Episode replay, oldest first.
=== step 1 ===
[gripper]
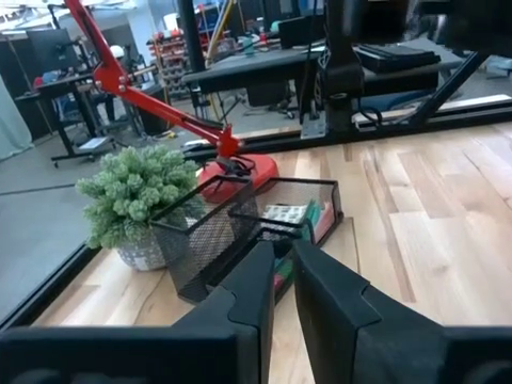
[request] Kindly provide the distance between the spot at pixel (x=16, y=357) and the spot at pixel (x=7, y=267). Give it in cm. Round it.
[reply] 260
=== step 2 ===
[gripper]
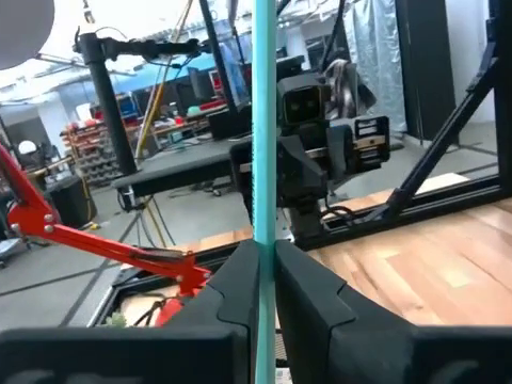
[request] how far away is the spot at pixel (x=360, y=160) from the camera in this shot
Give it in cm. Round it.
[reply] 42
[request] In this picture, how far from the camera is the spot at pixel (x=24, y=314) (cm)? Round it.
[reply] 223
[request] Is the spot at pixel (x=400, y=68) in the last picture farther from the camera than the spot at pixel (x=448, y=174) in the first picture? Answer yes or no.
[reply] Yes.
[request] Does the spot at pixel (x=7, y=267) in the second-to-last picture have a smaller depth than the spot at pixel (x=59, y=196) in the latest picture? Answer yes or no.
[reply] Yes.
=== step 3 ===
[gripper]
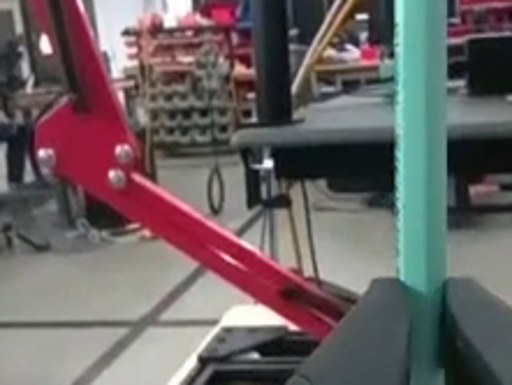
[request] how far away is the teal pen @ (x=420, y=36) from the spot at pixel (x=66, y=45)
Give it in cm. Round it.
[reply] 32
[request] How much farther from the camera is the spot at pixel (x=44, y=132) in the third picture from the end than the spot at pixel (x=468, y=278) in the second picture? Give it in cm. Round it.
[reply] 402
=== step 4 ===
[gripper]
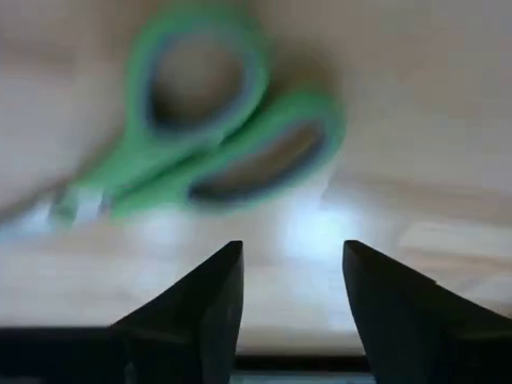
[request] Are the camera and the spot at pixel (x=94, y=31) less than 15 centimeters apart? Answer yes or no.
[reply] Yes.
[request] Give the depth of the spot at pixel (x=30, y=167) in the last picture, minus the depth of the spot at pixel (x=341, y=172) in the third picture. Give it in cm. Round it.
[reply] -76
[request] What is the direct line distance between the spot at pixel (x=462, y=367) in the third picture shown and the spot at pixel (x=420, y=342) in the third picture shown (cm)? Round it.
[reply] 1
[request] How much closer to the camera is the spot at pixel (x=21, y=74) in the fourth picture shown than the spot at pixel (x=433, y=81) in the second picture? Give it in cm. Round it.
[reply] 334
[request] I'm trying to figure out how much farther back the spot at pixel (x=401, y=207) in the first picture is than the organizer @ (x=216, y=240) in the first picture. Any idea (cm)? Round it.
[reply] 12
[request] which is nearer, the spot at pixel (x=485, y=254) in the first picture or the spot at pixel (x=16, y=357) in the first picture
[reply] spot at pixel (x=16, y=357) in the first picture
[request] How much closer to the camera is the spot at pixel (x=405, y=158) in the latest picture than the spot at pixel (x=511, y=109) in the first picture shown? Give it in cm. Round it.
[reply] 50
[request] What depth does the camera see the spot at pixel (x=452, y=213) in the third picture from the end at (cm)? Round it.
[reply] 63
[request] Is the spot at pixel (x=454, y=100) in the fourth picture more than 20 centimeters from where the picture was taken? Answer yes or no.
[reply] No.
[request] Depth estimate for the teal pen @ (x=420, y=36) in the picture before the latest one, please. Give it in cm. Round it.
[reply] 10
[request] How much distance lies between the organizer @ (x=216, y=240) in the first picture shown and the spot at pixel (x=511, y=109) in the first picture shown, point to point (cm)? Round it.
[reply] 63
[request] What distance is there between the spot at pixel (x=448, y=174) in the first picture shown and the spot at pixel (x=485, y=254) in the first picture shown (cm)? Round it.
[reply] 19
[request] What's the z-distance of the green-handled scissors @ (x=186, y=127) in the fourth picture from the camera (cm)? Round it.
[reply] 12
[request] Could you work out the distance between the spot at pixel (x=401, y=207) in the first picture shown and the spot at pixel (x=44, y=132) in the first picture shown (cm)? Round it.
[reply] 507
